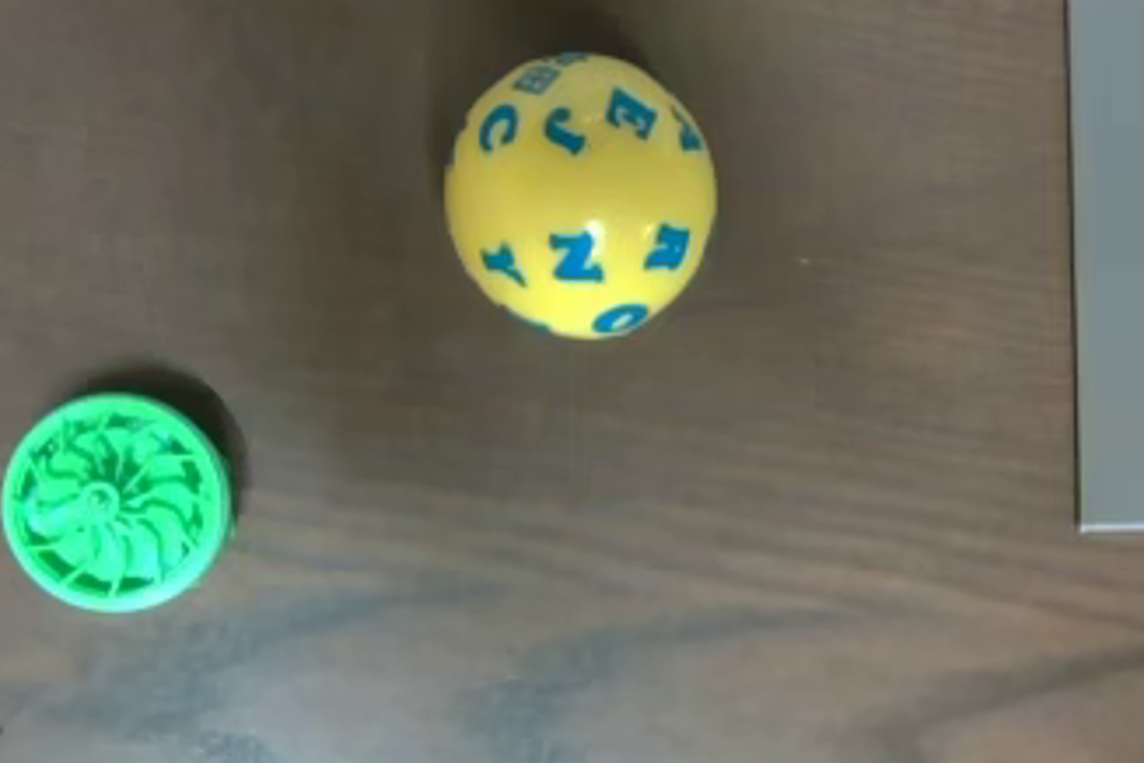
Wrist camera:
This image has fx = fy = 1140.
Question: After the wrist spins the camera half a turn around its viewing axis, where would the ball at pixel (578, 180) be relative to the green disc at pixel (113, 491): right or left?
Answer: left

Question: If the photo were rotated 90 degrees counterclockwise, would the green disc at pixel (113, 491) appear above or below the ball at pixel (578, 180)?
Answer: below

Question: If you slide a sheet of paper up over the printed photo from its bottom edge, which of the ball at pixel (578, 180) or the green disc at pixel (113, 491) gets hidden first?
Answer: the green disc

